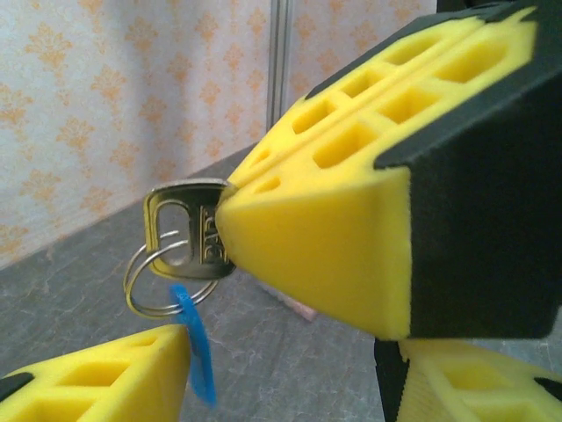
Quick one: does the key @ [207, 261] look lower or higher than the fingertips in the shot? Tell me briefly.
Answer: The key @ [207, 261] is higher in the shot.
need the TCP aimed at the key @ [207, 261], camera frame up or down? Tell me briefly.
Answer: Up.
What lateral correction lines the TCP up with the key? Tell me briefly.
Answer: Looks like 1.6 centimetres left.
